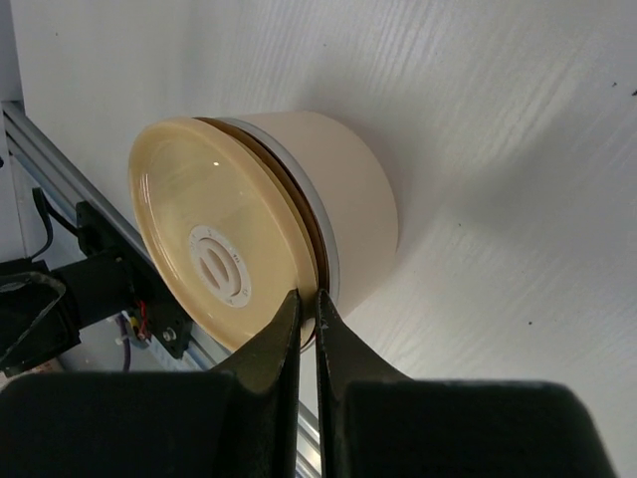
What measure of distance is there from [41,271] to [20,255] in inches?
16.73

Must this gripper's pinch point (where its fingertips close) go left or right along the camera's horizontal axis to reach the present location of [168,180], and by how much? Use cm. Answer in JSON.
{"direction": "left", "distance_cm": 6.2}

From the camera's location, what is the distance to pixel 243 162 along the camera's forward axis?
13.5cm

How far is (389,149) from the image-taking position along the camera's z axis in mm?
184

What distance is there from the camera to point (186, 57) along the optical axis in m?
0.252

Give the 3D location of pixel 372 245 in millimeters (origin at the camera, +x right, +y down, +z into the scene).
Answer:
(23, 1, 169)

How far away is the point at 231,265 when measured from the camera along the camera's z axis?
0.169m

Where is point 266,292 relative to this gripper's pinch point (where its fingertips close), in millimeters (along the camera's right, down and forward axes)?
(-18, 0, 11)

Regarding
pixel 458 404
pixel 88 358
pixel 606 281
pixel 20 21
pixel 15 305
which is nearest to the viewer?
pixel 458 404

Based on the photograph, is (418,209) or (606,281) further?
(418,209)

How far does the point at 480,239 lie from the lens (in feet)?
0.562

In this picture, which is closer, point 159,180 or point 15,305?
point 159,180

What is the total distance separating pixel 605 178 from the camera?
0.137 metres

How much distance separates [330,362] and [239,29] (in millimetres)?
205

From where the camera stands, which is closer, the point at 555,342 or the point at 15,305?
the point at 555,342

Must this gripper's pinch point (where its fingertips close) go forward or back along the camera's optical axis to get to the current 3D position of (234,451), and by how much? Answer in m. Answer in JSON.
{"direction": "back", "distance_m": 0.114}

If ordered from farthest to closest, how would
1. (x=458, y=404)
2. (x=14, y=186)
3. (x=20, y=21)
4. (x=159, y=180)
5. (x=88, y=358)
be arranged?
(x=88, y=358)
(x=14, y=186)
(x=20, y=21)
(x=159, y=180)
(x=458, y=404)

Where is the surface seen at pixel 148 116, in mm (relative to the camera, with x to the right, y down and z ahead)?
(-131, -98, 300)

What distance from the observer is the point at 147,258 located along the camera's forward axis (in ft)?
1.222

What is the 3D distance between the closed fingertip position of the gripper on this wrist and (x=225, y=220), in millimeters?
46

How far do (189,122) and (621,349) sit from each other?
18.7 cm

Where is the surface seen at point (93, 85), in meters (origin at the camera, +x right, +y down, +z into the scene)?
(-0.198, -0.138, 0.339)

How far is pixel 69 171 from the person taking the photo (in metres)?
0.430

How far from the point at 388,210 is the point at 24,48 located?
0.450 metres

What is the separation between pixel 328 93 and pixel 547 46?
0.316ft

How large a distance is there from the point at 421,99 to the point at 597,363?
0.132 metres

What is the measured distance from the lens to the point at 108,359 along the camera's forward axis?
56.0cm
